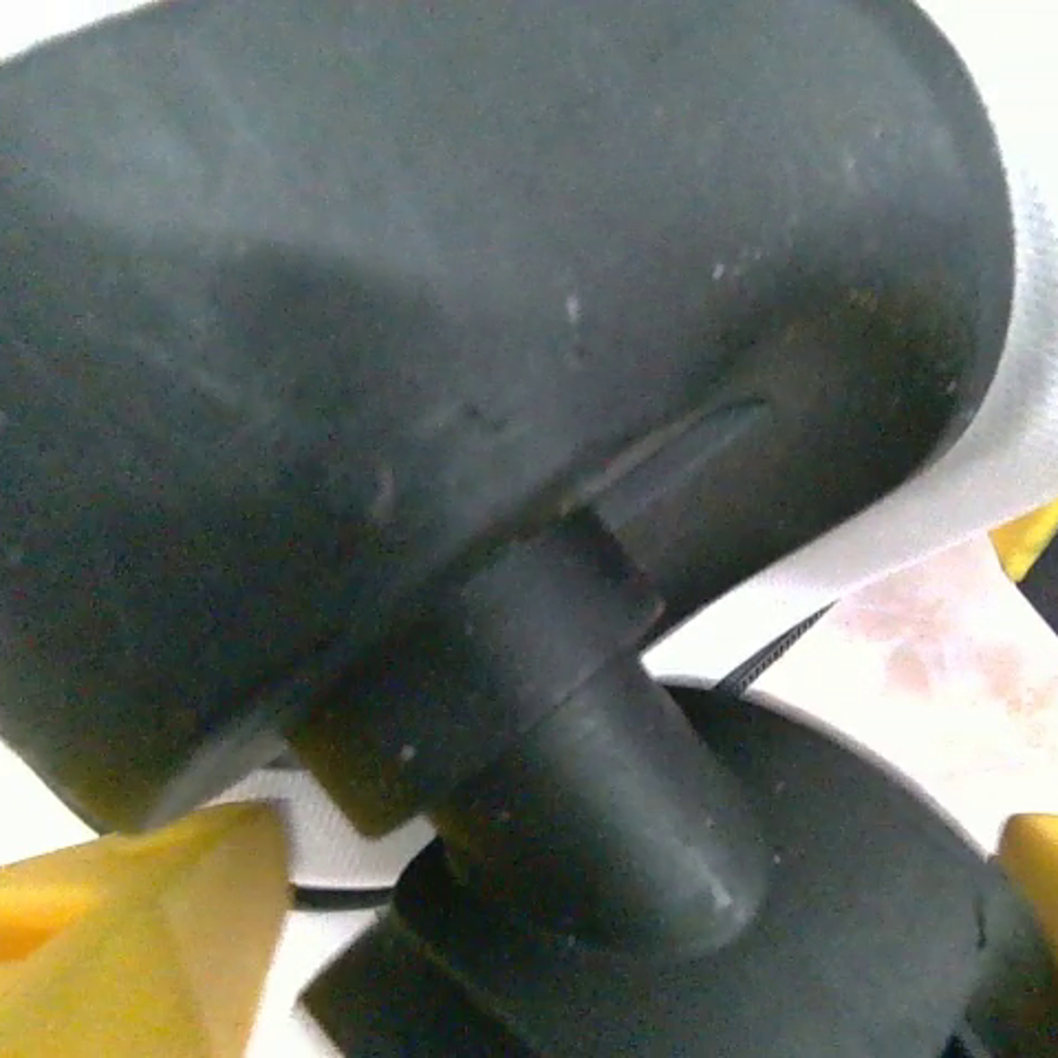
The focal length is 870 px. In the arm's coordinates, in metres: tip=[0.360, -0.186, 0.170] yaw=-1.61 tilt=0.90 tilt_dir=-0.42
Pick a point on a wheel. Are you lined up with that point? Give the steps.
Wheel: pixel (450, 331)
Spot straight below the gripper: (638, 852)
Error right in the picture ~ -0.033 m
Error up in the picture ~ 0.030 m
Picture right, in the arm's axes = (cos(yaw), sin(yaw)) = (cos(-1.61), sin(-1.61)) = (-0.039, -0.999)
Picture up, in the arm's axes = (-sin(yaw), cos(yaw)) = (0.999, -0.039)
Move = error right * picture right + error up * picture up = -0.033 * (-0.039, -0.999) + 0.030 * (0.999, -0.039) = (0.031, 0.032) m
New position = tip + move = (0.360, -0.186) + (0.031, 0.032) = (0.391, -0.154) m
Length of the move = sqrt(0.031**2 + 0.032**2) = 0.045 m
Lined up (within 0.02 m)? 0.045 >= 0.02, so no
